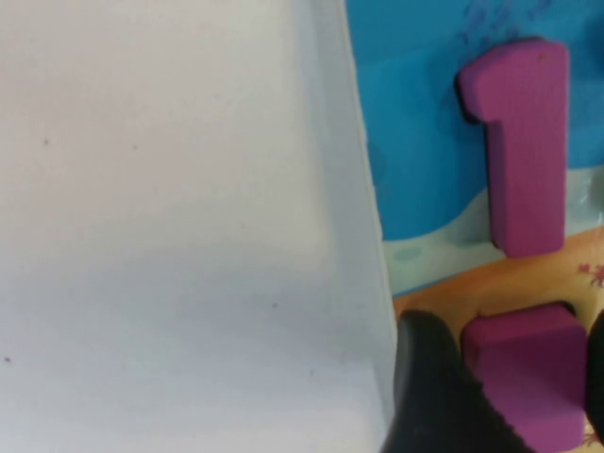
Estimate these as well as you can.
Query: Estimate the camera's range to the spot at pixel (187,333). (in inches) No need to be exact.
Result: 5 in.
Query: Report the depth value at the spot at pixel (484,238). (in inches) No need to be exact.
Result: 4 in.
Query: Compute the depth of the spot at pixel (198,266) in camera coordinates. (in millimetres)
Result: 120 mm.
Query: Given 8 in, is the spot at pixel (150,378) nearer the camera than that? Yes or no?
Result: Yes.
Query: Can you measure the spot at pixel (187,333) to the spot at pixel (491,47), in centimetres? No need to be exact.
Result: 8 cm.
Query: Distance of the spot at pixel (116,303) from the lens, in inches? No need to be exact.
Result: 5 in.
